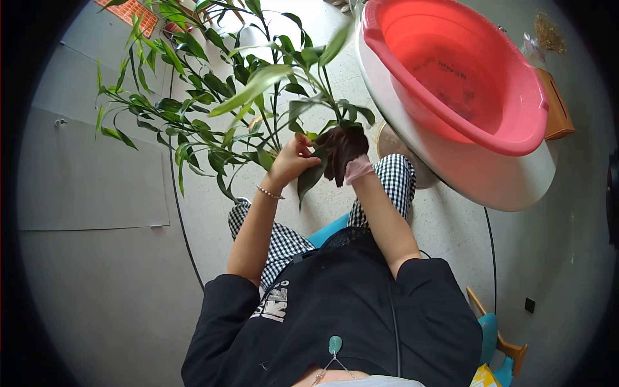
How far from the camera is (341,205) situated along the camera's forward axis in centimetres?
107.8

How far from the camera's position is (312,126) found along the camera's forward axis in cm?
115.3

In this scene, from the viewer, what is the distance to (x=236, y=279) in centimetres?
31.1

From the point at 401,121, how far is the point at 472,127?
16.6cm

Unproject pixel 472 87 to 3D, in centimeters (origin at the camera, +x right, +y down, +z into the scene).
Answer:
(31.1, -22.9, 26.8)

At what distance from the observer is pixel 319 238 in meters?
0.64

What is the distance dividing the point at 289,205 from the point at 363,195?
2.541 feet

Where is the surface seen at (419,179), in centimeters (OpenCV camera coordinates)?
(55.2, -10.9, 100.4)

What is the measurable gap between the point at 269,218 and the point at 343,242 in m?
0.23

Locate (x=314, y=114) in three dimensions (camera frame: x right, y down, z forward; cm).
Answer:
(-4.1, -52.1, 113.8)

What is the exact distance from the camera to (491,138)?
159 millimetres

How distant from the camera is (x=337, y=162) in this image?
439mm

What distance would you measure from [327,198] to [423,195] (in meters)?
0.55

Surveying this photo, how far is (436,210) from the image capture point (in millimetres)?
999

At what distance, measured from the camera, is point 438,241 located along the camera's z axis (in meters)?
0.98

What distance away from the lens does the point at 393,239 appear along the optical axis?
0.38m
